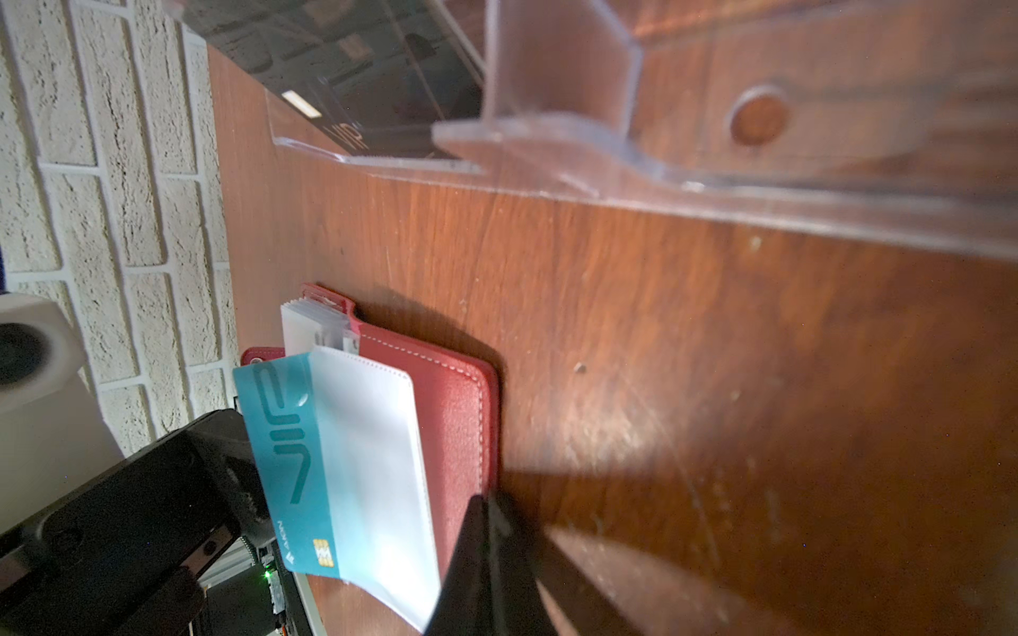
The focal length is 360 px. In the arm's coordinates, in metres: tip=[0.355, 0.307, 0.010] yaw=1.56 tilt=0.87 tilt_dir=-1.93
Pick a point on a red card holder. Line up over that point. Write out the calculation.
Red card holder: pixel (454, 380)
Spot straight below the gripper: (498, 503)
Error right in the image: about -0.009 m
Error up in the image: about 0.033 m
Image right, in the arm's axes = (cos(yaw), sin(yaw)) = (cos(1.56), sin(1.56)) = (0.011, 1.000)
Image up, in the arm's axes = (-sin(yaw), cos(yaw)) = (-1.000, 0.011)
Move = error right * image right + error up * image up = -0.009 * (0.011, 1.000) + 0.033 * (-1.000, 0.011) = (-0.033, -0.009) m
Goal = tip + move = (0.355, 0.307) + (-0.033, -0.009) = (0.322, 0.298) m
Length of the move = sqrt((-0.033)^2 + (-0.009)^2) = 0.034 m
Lined up before moving (within 0.02 m)? 0.034 >= 0.02, so no
